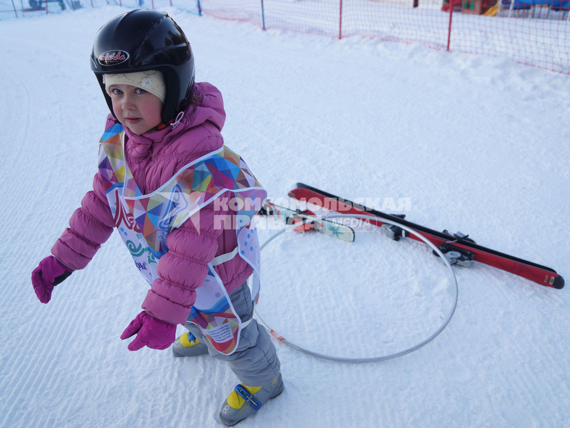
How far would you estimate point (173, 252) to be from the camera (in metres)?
1.51

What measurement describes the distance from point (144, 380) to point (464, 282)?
2089 millimetres

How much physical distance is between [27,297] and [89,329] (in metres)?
0.60

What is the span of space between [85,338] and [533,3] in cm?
977

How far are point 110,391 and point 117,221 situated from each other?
3.33 ft

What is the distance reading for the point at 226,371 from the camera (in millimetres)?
2354

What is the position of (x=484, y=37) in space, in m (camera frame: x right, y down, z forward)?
(3.34, -2.95, 7.12)

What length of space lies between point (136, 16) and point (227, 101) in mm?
4042

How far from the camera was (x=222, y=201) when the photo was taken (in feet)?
5.09

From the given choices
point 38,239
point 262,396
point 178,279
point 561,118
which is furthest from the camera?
point 561,118

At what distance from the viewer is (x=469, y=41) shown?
6947 mm

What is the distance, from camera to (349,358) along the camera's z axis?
7.73ft

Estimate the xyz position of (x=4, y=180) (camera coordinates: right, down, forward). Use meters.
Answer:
(-2.72, -0.33, 4.08)

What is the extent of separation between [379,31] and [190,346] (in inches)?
276

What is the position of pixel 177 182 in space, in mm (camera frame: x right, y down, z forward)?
(-394, -116, 1545)

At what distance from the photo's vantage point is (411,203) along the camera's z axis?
357 cm

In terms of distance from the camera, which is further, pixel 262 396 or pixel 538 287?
pixel 538 287

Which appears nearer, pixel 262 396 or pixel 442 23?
pixel 262 396

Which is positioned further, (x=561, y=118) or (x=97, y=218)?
(x=561, y=118)

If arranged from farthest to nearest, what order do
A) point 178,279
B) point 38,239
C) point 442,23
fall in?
point 442,23, point 38,239, point 178,279

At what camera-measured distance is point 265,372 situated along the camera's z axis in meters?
2.06

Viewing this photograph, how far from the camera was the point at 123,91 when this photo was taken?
1.57 meters

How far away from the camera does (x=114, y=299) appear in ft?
9.21
